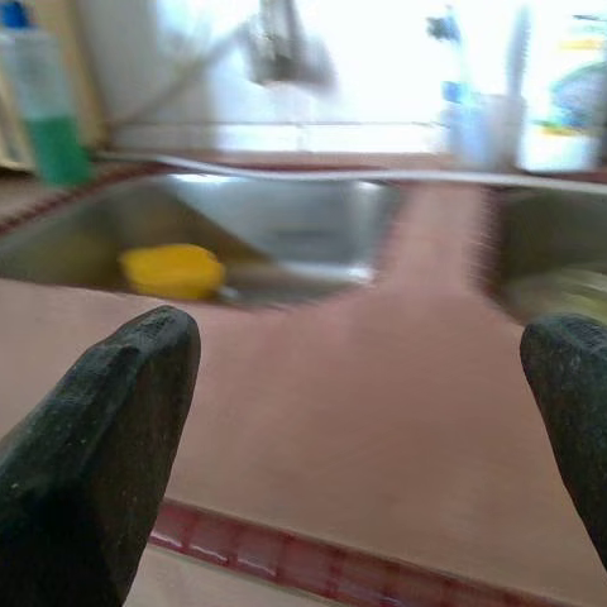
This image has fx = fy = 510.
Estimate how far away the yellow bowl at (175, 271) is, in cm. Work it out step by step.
Real size ≈ 13.6 cm
Edges: (123, 271), (224, 271)
Apparent size = 224 − 123 = 101 px
Distance = focal length × real size / apparent size = 510 × 13.6 / 101 = 68.7 cm
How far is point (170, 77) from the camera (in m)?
0.71
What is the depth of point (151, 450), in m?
0.08
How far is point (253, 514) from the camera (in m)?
0.20
